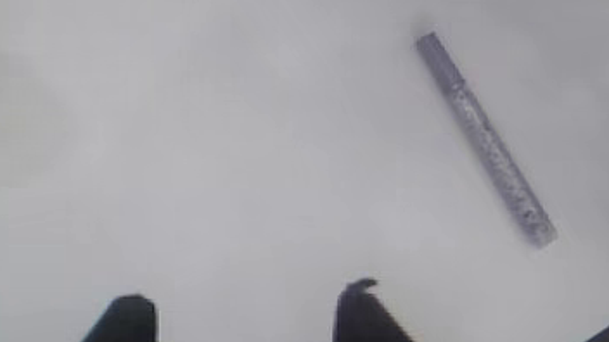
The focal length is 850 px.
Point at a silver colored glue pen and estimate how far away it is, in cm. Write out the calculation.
Location: (516, 194)
Edges: (422, 36), (547, 243)
Size in the image = √((547 - 422)² + (243 - 36)²) = 242 px
Real size ≈ 13.1 cm
Depth = focal length · real size / size in the image = 850 · 13.1 / 242 = 46.0 cm
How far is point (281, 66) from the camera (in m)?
0.449
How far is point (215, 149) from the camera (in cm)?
43.8
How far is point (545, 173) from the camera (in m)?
0.470
